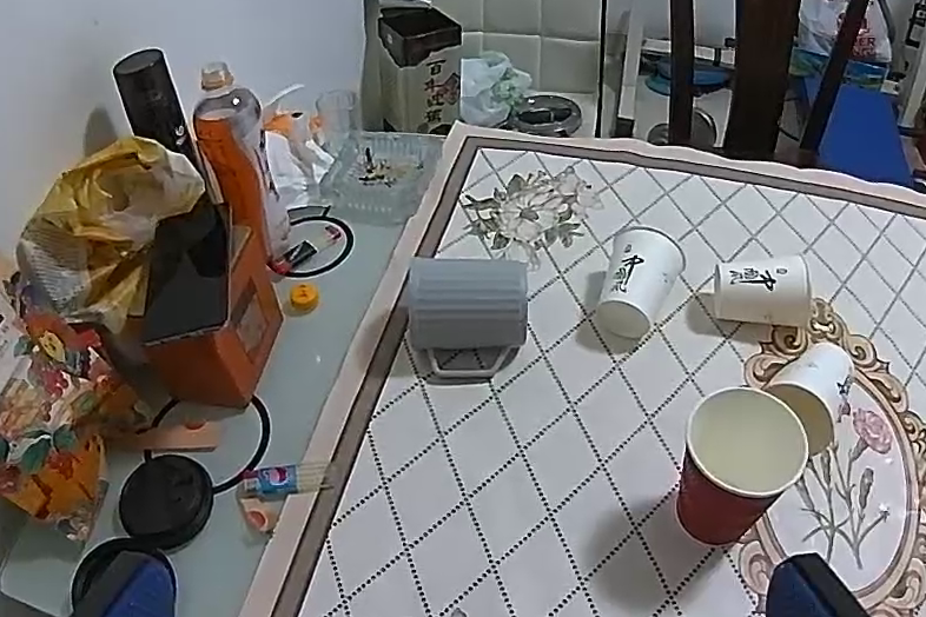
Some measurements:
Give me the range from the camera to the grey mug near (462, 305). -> Approx. 62.1 cm.
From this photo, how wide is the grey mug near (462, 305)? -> Approx. 10.2 cm.
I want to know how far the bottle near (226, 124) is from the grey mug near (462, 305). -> Approx. 28.4 cm.
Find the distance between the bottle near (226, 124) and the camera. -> Approx. 63.8 cm.
